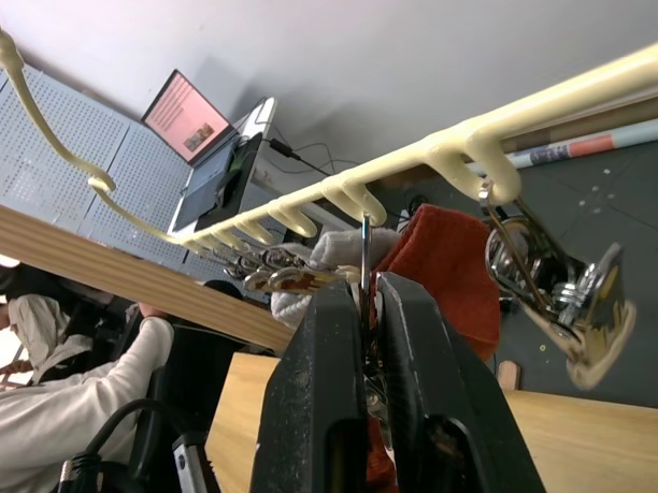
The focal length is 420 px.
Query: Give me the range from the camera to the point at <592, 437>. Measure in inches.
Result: 10.8 in
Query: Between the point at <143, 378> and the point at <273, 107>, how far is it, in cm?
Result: 78.5 cm
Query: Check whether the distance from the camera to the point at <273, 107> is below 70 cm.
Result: No
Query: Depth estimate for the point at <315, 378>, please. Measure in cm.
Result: 6.3 cm
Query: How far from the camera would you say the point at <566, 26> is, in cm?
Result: 81.6 cm
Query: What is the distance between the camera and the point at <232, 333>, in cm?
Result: 56.1 cm
